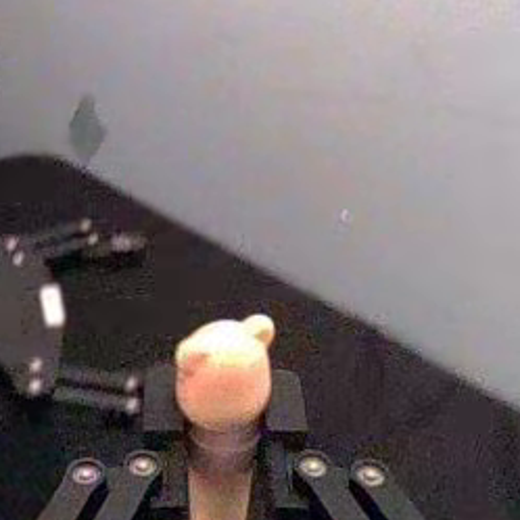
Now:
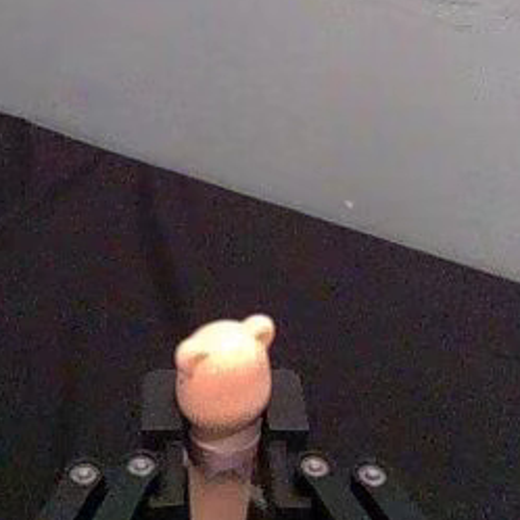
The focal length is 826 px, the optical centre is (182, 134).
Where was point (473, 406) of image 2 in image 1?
out of view
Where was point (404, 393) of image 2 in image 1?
out of view
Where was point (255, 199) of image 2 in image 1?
out of view
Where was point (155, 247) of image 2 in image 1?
out of view
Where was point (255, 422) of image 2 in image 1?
on the gripper
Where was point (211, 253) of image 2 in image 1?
out of view
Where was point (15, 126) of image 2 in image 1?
[365, 333]
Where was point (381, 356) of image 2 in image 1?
out of view
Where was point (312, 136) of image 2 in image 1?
out of view
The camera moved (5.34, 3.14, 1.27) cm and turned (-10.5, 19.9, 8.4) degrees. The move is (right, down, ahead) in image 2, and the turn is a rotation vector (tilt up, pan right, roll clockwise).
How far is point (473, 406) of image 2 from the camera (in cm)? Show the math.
In image 1: out of view, so can't triangulate
Estimated depth ~ 38.8 cm
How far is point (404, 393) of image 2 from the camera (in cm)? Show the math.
In image 1: out of view, so can't triangulate
Estimated depth ~ 39.5 cm
